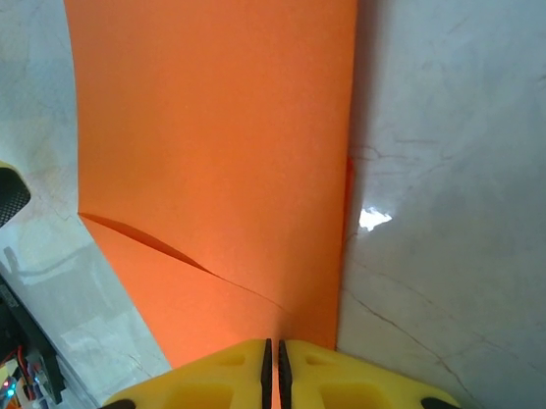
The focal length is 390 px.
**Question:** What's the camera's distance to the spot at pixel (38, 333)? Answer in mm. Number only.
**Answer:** 336

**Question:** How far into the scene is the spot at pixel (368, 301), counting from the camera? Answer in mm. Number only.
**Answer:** 71

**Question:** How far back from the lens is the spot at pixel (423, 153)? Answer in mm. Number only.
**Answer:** 56

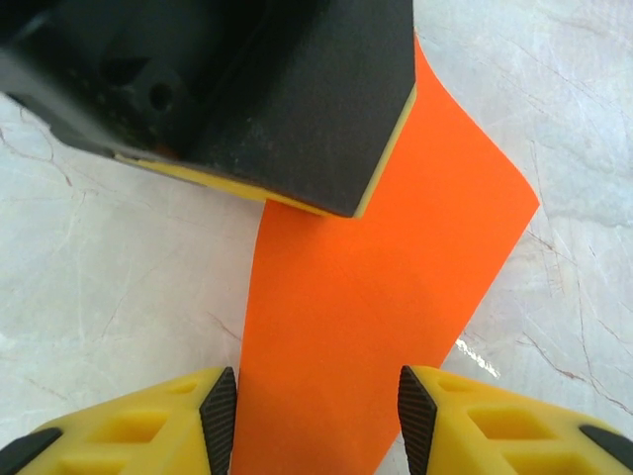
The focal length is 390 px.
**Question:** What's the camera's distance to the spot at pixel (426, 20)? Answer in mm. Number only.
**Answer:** 211

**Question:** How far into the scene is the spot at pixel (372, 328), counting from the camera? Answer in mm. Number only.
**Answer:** 134

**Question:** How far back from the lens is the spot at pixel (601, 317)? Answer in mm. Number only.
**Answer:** 164

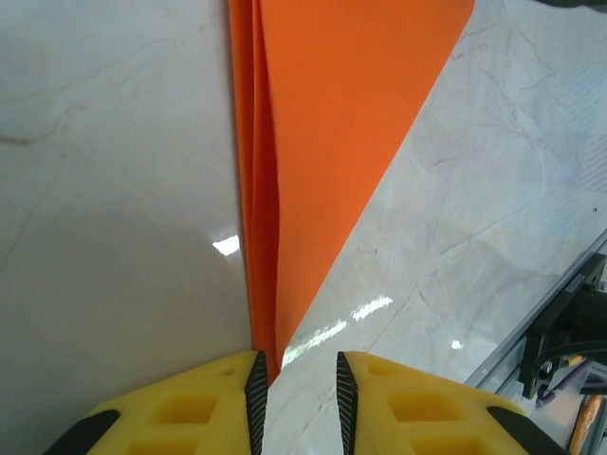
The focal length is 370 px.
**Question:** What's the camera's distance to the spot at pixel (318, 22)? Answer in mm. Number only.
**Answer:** 81

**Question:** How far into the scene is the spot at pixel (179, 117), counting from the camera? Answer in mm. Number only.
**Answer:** 67

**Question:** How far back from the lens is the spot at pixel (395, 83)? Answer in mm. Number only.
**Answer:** 104

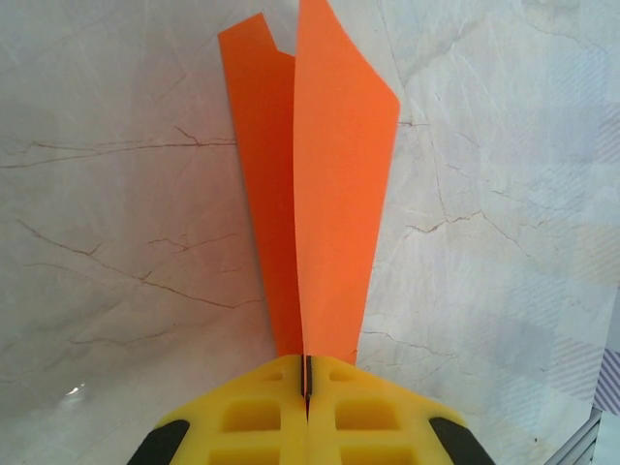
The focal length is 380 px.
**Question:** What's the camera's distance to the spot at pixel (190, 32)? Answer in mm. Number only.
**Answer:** 98

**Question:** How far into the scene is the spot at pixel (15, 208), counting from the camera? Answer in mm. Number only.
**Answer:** 81

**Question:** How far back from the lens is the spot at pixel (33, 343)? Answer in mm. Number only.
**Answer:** 87

